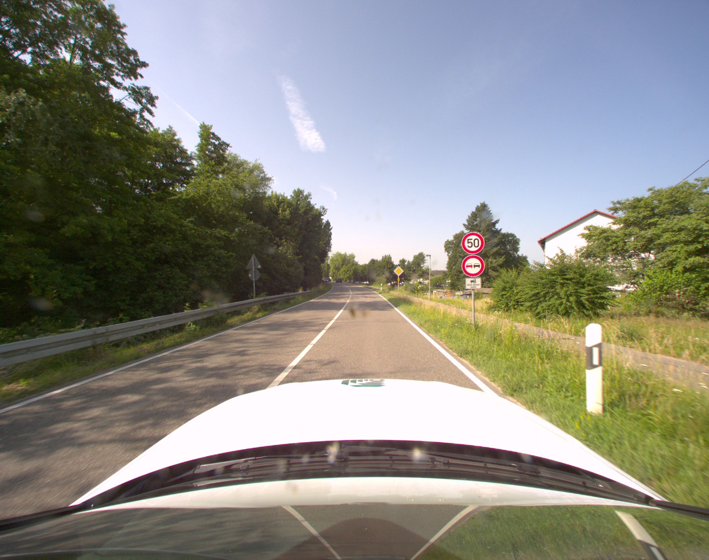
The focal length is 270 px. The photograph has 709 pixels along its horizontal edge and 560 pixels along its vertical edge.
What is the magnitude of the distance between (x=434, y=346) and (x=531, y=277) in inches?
329

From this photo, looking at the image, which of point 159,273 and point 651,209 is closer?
point 651,209

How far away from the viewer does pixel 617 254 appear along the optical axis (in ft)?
38.2

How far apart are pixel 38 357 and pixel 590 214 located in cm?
4275

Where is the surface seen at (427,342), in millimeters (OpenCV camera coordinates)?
(1831, 1698, 7152)

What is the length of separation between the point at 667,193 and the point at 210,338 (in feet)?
57.0

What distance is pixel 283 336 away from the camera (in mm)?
7600

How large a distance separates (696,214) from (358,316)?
1282cm

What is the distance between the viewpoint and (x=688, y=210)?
1013cm

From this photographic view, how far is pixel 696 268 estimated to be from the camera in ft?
31.9

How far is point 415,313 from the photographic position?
11495mm

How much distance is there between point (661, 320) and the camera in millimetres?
9385

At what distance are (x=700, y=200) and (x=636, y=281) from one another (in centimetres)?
345

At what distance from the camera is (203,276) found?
54.3 ft

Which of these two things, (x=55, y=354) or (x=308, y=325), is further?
(x=308, y=325)

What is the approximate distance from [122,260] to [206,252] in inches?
187

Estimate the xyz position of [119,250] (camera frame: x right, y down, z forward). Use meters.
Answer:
(-12.04, -1.37, 13.33)

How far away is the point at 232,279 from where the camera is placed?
2328 cm

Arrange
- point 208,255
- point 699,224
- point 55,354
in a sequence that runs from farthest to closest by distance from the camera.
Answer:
point 208,255
point 699,224
point 55,354

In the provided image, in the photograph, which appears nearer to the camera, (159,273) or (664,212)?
(664,212)

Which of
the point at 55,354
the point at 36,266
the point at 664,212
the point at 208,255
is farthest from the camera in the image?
the point at 208,255

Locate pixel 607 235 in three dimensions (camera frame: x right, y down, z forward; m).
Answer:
(10.92, -1.85, 11.67)

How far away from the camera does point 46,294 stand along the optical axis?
1065 centimetres
